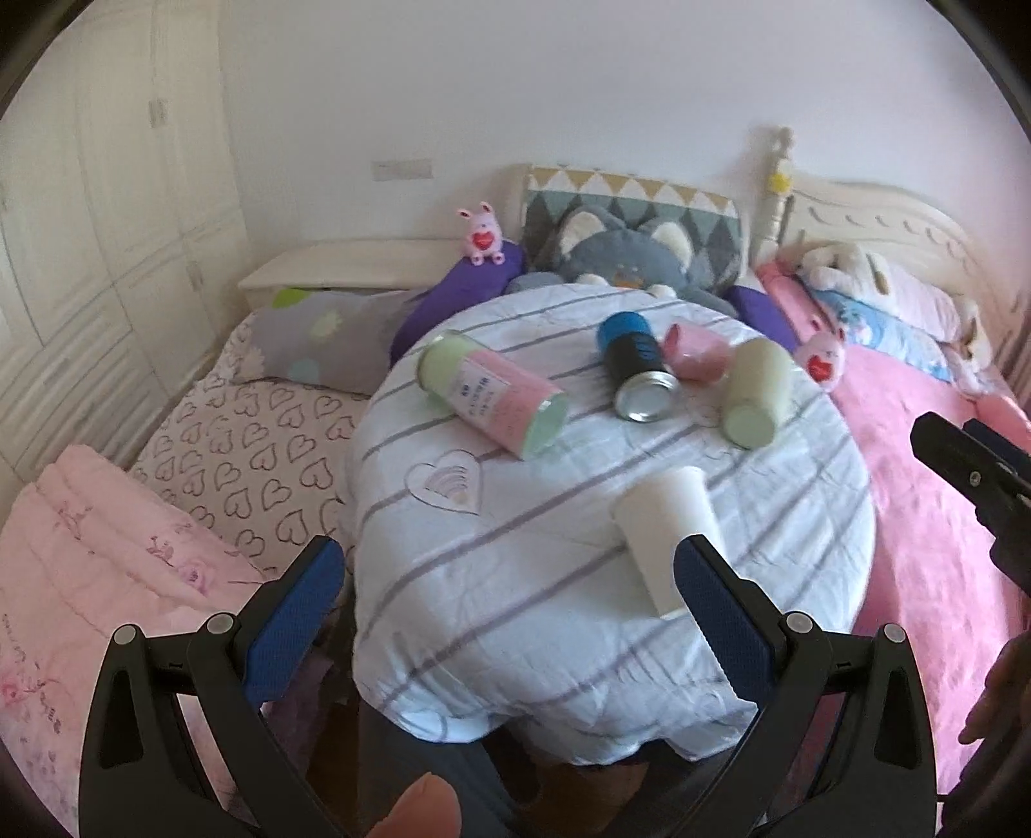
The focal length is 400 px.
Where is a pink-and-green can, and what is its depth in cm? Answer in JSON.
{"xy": [493, 394], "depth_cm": 30.9}
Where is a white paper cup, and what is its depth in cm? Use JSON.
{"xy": [667, 535], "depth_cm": 22.4}
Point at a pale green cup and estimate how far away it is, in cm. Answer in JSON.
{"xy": [754, 394], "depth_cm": 31.1}
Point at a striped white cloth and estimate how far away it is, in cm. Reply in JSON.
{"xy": [516, 581], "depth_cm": 25.5}
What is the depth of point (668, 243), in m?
0.92
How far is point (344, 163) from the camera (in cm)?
121.0
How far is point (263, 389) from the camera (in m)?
1.05
